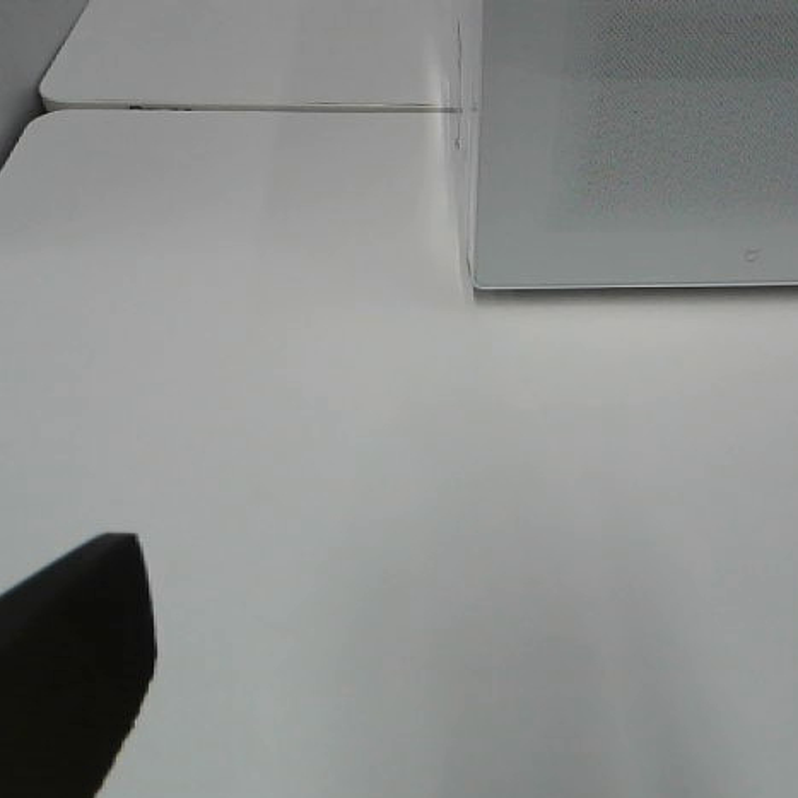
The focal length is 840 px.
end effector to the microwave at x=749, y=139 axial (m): 0.349
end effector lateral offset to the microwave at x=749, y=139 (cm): right 14.0
